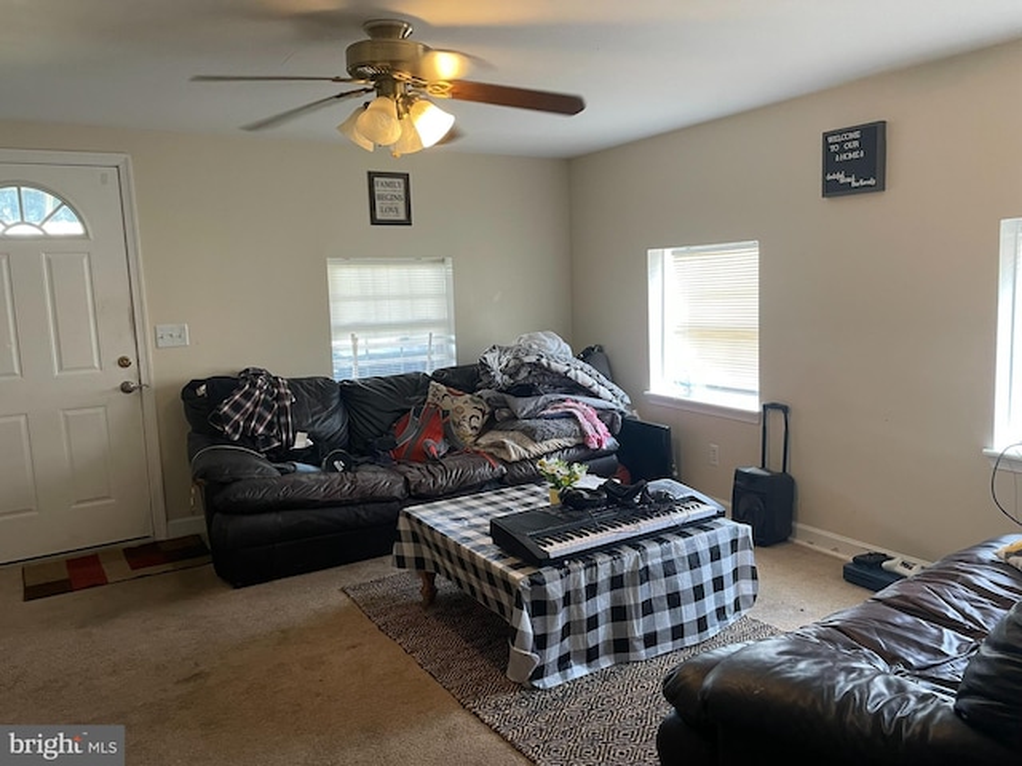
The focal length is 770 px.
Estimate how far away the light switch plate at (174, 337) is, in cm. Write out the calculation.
Edges: (155, 335), (189, 335)
Actual size ≈ 18.6 cm
Apparent size = 189 − 155 = 34 px
Distance = focal length × actual size ÷ apparent size = 770 × 18.6 ÷ 34 = 421.2 cm
